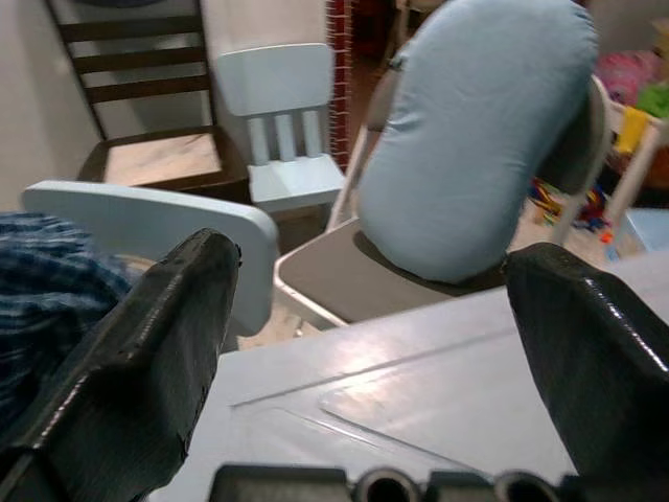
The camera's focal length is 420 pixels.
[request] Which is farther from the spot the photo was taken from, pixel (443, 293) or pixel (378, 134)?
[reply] pixel (378, 134)
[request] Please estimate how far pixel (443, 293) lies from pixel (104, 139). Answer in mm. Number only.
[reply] 1047
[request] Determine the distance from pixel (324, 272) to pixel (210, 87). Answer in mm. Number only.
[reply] 780
